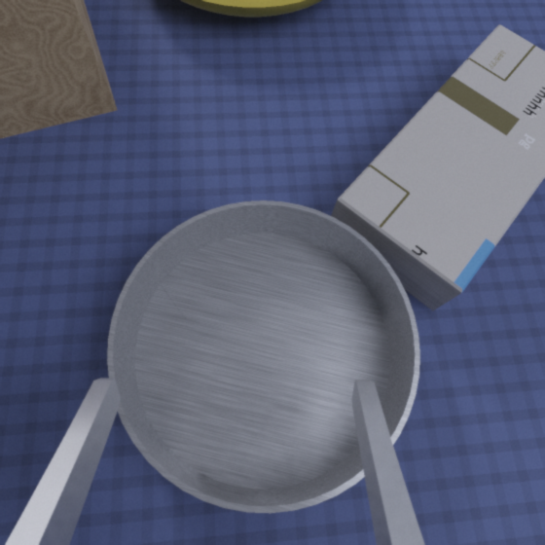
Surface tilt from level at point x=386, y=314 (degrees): 78 deg
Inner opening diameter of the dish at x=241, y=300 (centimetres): 9.0 cm
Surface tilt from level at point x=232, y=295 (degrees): 0 deg
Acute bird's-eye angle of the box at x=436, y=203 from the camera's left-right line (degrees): 50 deg
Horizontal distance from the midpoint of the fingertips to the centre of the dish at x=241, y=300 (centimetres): 1.8 cm
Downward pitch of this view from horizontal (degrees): 69 deg
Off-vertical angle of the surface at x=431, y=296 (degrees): 0 deg
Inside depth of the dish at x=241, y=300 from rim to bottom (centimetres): 1.8 cm
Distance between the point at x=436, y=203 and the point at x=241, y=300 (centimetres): 7.4 cm
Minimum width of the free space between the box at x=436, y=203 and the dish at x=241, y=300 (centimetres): 0.4 cm
